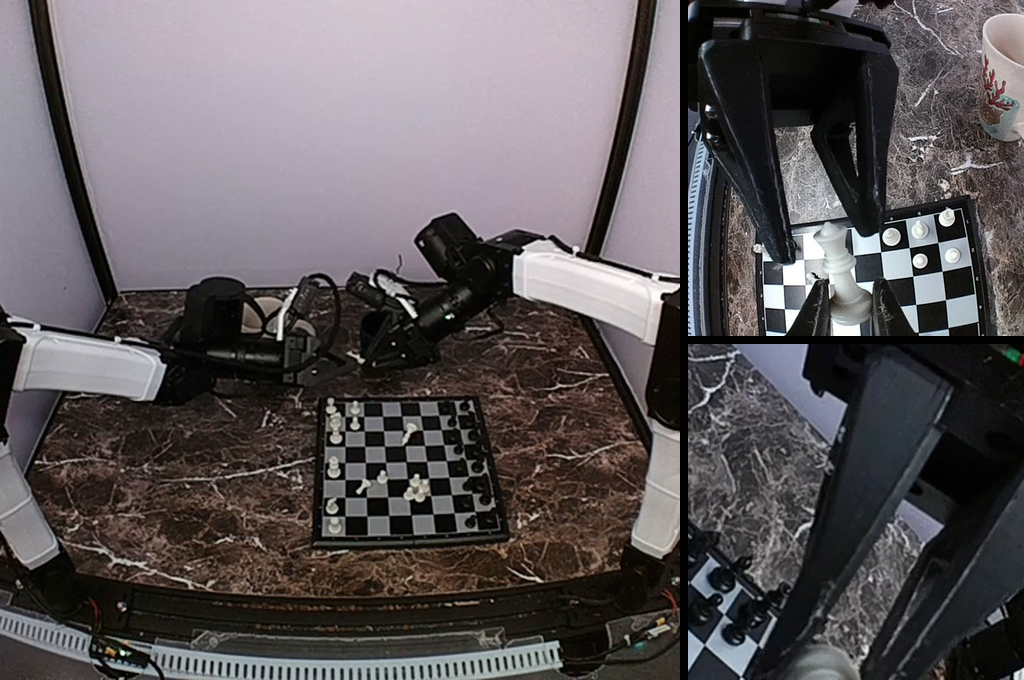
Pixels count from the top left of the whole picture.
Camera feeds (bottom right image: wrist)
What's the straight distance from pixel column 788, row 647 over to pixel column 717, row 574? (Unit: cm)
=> Approximately 24.5 centimeters.
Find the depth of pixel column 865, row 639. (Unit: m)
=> Approximately 0.462 meters.
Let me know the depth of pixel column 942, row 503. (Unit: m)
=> Approximately 0.154 meters.
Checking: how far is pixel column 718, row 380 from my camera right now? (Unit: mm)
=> Approximately 526 millimeters.
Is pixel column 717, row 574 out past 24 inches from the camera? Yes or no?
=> No.
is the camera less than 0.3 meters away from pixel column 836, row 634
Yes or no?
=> No.
